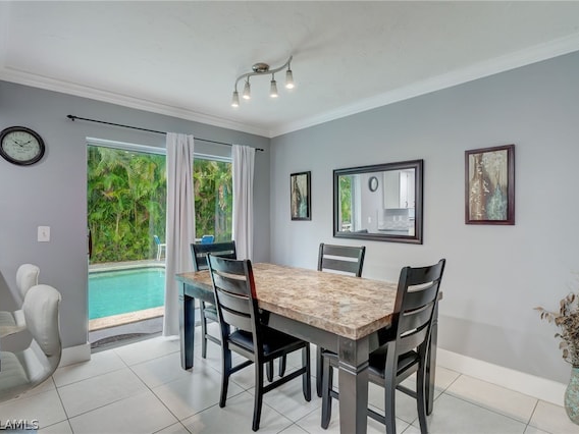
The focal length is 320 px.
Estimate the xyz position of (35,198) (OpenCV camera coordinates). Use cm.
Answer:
(-212, -16, 265)

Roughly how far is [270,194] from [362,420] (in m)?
3.29

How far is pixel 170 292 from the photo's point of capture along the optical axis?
3278mm

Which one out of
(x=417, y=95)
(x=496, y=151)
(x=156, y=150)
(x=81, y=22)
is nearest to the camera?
(x=81, y=22)

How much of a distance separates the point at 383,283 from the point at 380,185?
4.16ft

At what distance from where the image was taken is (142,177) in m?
3.41

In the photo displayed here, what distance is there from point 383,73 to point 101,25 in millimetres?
2036

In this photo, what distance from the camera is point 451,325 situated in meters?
2.65

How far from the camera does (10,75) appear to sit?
99.1 inches

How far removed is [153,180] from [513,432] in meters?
3.65

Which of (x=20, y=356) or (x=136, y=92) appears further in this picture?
(x=136, y=92)

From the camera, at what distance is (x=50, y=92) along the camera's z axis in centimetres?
272

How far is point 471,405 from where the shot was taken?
2123mm

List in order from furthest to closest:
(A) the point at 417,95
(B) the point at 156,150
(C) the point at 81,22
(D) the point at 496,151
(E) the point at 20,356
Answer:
(B) the point at 156,150
(A) the point at 417,95
(D) the point at 496,151
(C) the point at 81,22
(E) the point at 20,356

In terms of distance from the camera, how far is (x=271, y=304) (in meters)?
1.67

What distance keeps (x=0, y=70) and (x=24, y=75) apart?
0.48 ft

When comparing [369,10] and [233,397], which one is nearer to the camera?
[369,10]

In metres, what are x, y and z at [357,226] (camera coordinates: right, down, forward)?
(0.72, 0.10, 3.33)

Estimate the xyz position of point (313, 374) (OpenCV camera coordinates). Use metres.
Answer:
(0.20, 1.28, 2.57)

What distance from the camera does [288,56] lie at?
7.50 feet

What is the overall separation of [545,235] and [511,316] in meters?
0.64

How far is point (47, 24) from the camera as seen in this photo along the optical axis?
193 cm

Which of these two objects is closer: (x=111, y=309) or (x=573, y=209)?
(x=573, y=209)
